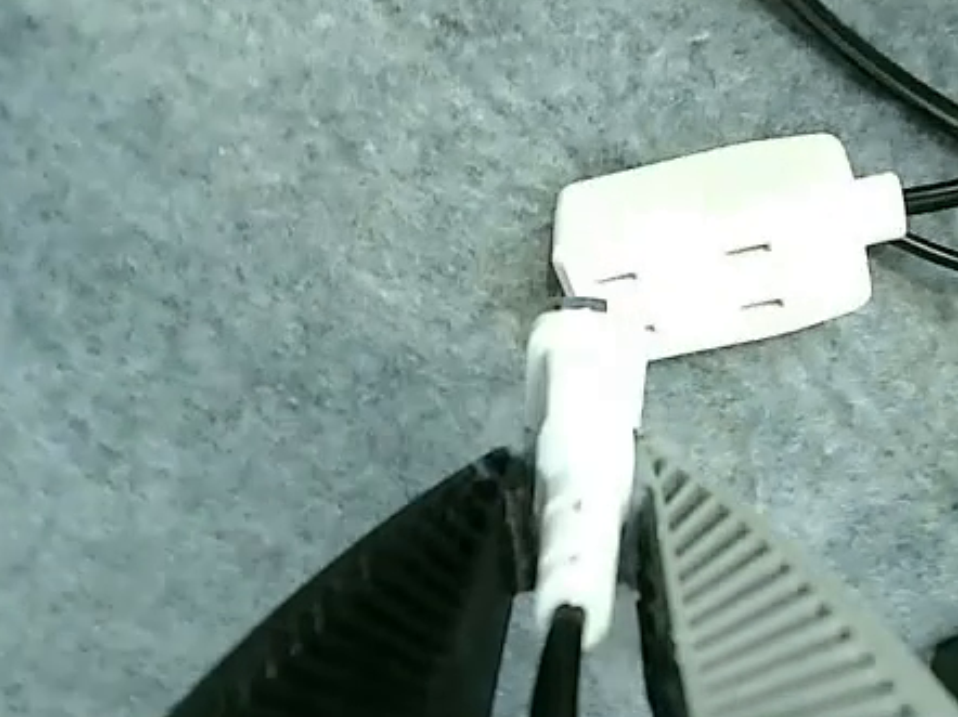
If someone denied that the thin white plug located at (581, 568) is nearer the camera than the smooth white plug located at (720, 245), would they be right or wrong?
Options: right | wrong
wrong

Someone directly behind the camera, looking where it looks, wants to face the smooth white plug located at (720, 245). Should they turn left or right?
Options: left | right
right

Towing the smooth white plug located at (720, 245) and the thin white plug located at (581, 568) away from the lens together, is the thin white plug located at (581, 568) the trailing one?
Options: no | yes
yes

